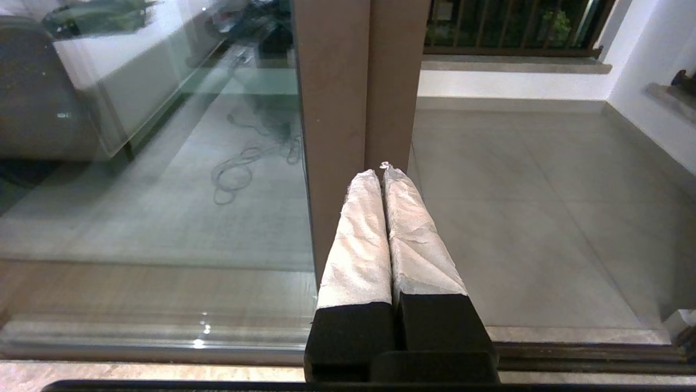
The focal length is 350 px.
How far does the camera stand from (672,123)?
1590mm

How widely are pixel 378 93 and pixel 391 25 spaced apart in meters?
0.09

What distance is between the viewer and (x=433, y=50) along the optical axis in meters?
2.02

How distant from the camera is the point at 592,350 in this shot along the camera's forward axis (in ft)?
3.31

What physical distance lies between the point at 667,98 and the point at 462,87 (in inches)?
36.36

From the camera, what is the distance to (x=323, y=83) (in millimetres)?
433

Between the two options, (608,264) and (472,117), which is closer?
(608,264)

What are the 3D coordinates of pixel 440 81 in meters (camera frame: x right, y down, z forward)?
(0.514, -0.662, 1.973)

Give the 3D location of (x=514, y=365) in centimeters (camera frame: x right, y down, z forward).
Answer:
(47.1, 47.1, 99.3)

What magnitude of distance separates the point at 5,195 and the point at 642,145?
88.28 inches

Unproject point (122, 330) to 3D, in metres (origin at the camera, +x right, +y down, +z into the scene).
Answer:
(-0.607, 0.349, 0.934)

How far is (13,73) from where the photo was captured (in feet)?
1.51

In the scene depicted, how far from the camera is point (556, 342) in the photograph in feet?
3.38

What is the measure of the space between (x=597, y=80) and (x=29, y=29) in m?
2.33

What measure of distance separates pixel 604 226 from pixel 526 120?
68.5cm

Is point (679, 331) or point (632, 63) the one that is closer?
point (679, 331)

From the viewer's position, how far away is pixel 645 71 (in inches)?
67.68

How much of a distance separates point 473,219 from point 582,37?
1478mm

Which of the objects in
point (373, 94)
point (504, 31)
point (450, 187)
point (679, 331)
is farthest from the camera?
point (504, 31)

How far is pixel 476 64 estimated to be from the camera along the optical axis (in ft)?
6.28

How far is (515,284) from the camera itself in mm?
1143

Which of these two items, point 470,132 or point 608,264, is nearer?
point 608,264

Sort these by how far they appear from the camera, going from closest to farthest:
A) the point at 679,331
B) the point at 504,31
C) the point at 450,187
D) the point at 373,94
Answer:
the point at 373,94
the point at 679,331
the point at 450,187
the point at 504,31
